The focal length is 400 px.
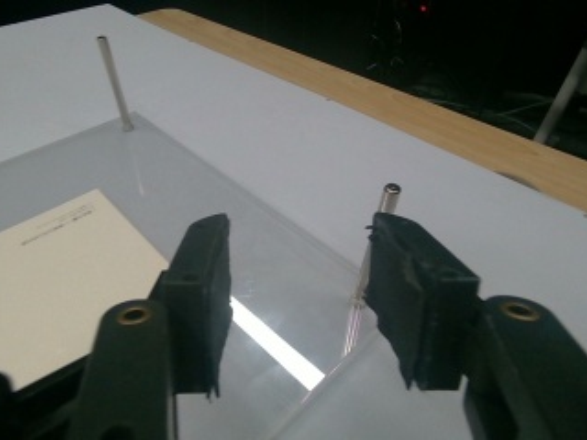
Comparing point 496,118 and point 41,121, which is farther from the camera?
point 496,118

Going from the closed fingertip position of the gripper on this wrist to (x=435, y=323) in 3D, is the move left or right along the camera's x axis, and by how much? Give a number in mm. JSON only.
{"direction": "right", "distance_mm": 25}

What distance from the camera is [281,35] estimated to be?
1399mm

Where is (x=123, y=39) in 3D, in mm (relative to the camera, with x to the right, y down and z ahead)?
(-190, -202, 430)

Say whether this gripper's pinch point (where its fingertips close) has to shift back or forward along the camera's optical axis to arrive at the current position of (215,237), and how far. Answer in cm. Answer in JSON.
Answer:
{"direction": "back", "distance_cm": 2.3}

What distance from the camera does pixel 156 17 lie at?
550mm

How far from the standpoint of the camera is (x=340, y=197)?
0.250m

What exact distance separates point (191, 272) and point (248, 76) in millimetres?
331

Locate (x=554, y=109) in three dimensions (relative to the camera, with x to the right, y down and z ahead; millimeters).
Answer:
(877, -374, 1402)

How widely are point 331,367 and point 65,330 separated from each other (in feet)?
0.385

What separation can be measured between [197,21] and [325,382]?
536 mm

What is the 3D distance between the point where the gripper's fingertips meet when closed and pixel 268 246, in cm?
10.3

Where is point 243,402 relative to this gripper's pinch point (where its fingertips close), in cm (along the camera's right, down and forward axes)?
(-2.0, 6.3, 4.1)

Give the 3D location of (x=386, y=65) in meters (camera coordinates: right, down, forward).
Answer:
(0.390, -0.660, 1.724)

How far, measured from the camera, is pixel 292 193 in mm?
249

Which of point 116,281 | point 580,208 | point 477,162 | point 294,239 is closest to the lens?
point 116,281

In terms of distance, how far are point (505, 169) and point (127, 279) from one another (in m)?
0.281

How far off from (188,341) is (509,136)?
1.176ft

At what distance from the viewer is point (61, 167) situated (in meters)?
0.253

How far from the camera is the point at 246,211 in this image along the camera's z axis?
0.766 feet

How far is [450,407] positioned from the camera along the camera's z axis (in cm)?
15.9

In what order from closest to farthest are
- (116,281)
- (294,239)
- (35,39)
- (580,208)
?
1. (116,281)
2. (294,239)
3. (580,208)
4. (35,39)

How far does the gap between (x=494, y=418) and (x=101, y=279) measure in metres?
0.178

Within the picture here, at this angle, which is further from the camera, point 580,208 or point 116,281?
point 580,208

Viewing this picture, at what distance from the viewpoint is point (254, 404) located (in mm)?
153

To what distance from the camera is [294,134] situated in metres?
0.299

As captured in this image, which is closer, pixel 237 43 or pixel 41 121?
pixel 41 121
